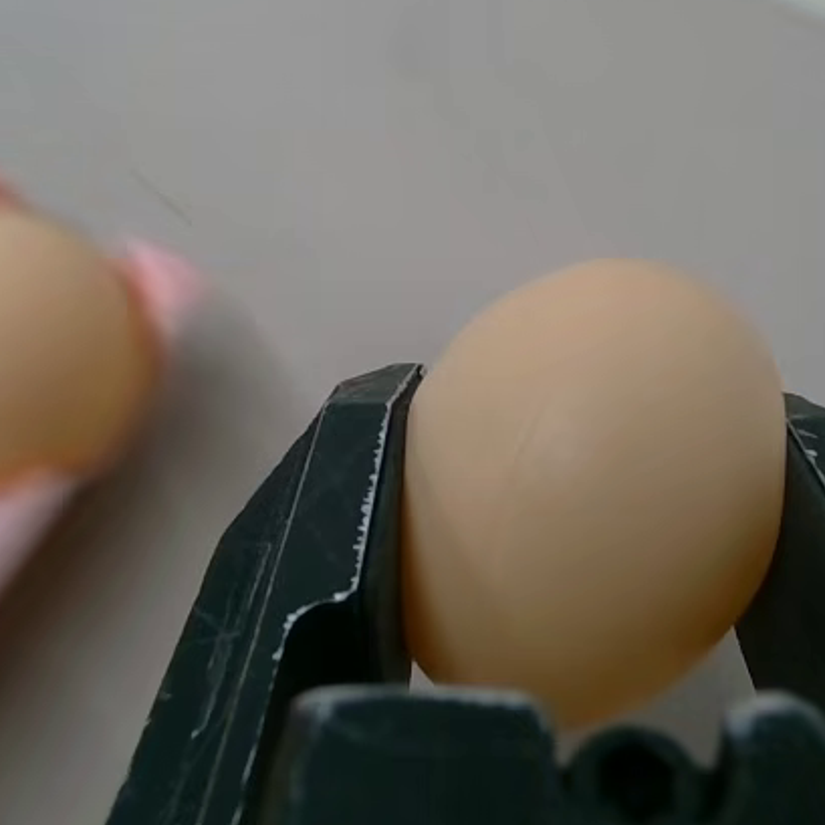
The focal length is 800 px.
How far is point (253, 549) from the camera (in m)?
0.063
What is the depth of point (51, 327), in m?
0.105
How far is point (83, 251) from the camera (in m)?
0.118
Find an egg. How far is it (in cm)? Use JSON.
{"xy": [592, 470], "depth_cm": 6.7}
